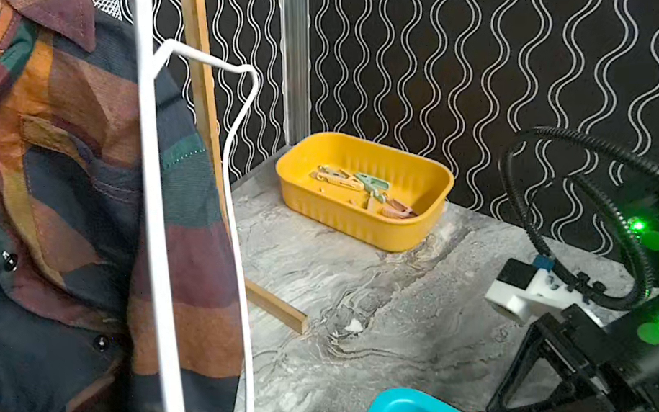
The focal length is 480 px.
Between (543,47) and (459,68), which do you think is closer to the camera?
(543,47)

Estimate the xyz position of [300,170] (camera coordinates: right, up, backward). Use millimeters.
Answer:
(-56, 59, -854)

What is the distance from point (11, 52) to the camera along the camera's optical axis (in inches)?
8.40

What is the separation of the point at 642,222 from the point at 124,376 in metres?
0.378

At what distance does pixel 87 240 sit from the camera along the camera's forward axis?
333 mm

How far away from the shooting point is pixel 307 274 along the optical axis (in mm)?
710

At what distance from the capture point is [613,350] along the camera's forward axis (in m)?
0.413

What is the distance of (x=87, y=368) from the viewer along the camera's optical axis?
0.328 metres

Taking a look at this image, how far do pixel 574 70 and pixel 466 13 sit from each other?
0.147 metres

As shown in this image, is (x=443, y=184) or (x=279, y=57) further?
(x=279, y=57)

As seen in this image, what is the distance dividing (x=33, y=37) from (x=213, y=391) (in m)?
0.236

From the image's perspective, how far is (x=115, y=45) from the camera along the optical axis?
0.764 ft

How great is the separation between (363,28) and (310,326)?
0.473 meters

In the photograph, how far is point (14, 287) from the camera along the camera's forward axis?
0.301 metres

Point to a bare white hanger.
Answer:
(146, 135)

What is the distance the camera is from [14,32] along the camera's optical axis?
20.9 centimetres

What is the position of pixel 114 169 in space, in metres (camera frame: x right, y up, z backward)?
(-0.128, 0.020, -0.266)

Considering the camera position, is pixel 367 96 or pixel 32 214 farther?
pixel 367 96
